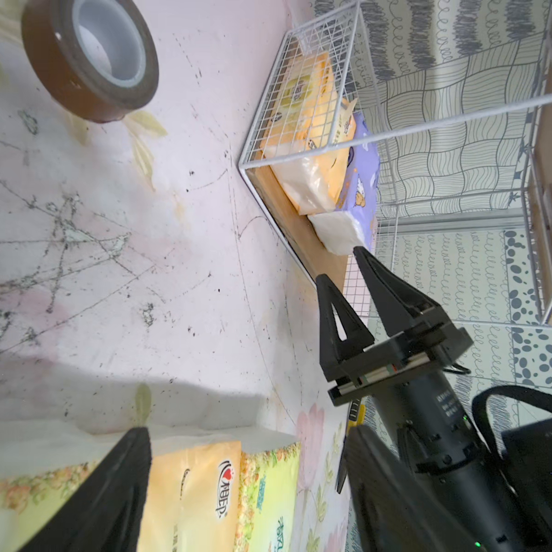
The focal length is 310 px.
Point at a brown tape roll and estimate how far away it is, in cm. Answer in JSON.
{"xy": [66, 41], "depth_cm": 13.0}
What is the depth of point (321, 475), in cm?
44.8
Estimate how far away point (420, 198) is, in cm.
73.1
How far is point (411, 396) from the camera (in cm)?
21.6
